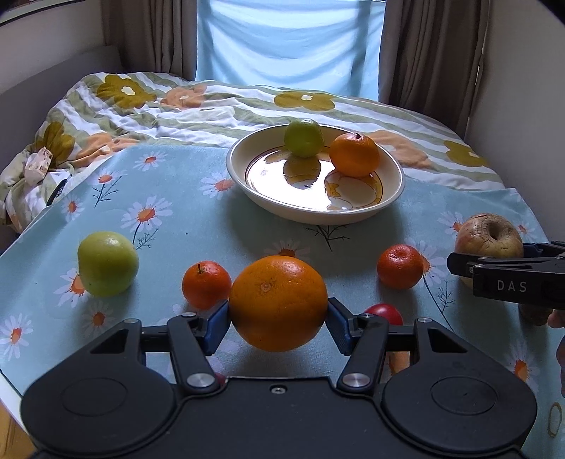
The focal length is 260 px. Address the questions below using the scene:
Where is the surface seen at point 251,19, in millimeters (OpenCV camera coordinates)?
(-157, -1328, 1117)

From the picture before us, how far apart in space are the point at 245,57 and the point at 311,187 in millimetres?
1499

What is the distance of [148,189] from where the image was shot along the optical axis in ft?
0.980

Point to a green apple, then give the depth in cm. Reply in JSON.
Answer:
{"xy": [304, 138], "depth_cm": 30.5}

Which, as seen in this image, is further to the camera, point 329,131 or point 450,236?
point 329,131

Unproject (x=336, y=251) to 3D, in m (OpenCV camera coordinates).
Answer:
(0.053, 0.006, 0.236)

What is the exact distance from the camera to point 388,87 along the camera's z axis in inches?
47.13

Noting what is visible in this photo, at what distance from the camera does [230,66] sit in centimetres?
135.5

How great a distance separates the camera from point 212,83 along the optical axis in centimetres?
113.7

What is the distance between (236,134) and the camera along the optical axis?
2.676 ft

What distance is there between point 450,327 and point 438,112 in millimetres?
1483

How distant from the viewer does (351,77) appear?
1303 millimetres

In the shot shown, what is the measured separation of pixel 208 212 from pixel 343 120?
841mm

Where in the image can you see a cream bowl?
[247,184]

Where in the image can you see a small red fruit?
(384, 313)

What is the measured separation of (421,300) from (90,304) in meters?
0.292

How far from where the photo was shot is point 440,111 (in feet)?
3.744

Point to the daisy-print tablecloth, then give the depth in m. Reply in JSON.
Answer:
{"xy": [170, 198], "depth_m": 0.285}

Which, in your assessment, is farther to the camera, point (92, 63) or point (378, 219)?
point (92, 63)

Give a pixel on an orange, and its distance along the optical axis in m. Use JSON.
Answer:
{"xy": [354, 154], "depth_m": 0.279}

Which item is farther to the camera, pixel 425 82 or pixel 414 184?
pixel 425 82

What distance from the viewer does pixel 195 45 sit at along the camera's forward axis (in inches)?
48.17
